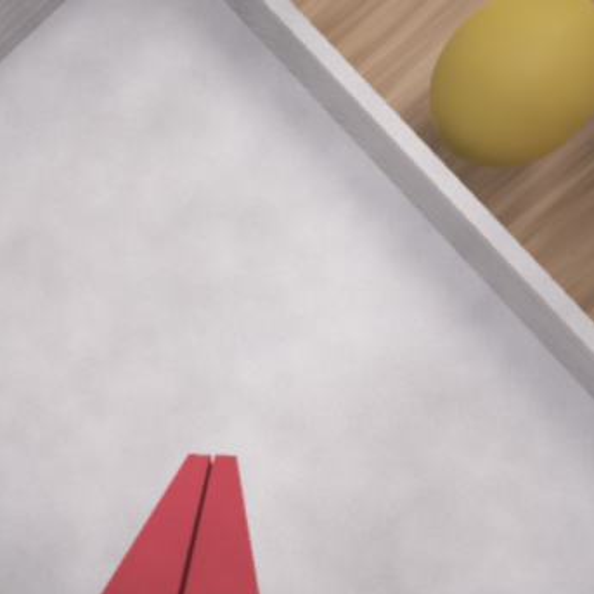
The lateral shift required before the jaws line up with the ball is 6.4 centimeters right.
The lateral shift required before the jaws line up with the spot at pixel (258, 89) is 0.6 centimeters right.
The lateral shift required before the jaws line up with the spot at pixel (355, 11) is 3.6 centimeters right.
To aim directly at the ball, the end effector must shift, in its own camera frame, up.
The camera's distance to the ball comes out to 9.6 centimeters.
